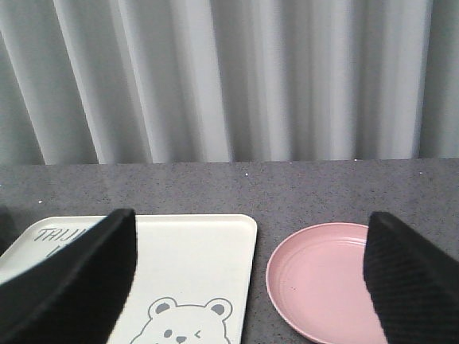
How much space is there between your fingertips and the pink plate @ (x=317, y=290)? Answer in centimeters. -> 40.8 cm
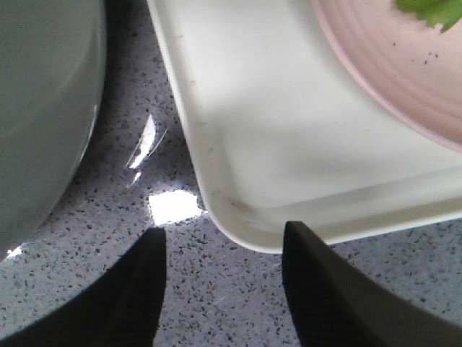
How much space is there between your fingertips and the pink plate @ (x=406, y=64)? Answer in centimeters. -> 11.4 cm
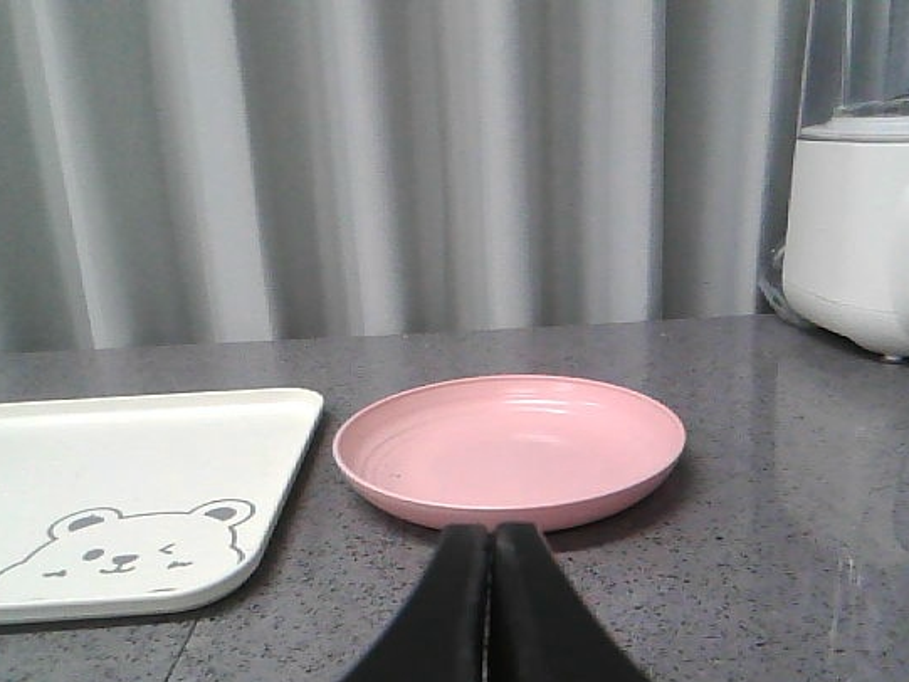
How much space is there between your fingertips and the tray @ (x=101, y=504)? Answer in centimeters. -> 40.5 cm
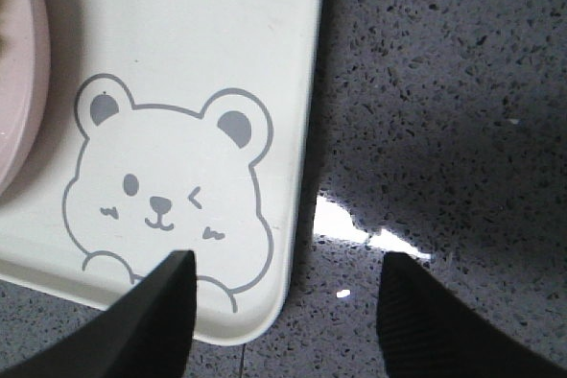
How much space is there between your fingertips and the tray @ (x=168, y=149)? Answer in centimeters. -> 12.3 cm
